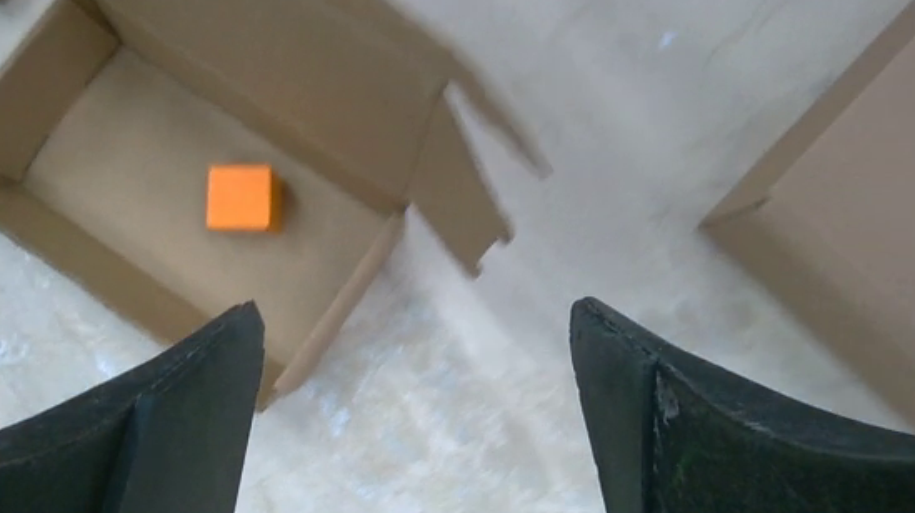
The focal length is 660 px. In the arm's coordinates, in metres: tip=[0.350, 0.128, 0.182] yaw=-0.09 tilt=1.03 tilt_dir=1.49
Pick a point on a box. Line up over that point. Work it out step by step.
Box: at (832, 219)
Going straight down, the gripper lands at: (418, 322)
Gap right in the image ≈ 0.164 m
Gap up in the image ≈ 0.038 m
Image right, in the arm's axes = (cos(yaw), sin(yaw)) = (cos(-0.09), sin(-0.09)) = (0.996, -0.090)
Image up, in the arm's axes = (-sin(yaw), cos(yaw)) = (0.090, 0.996)
Move = gap right * image right + gap up * image up = 0.164 * (0.996, -0.090) + 0.038 * (0.090, 0.996) = (0.167, 0.023) m
New position = tip + move = (0.350, 0.128) + (0.167, 0.023) = (0.517, 0.151) m
Distance to move = sqrt(0.167^2 + 0.023^2) = 0.169 m
Lined up to begin with (within 0.02 m)? 0.169 >= 0.02, so no
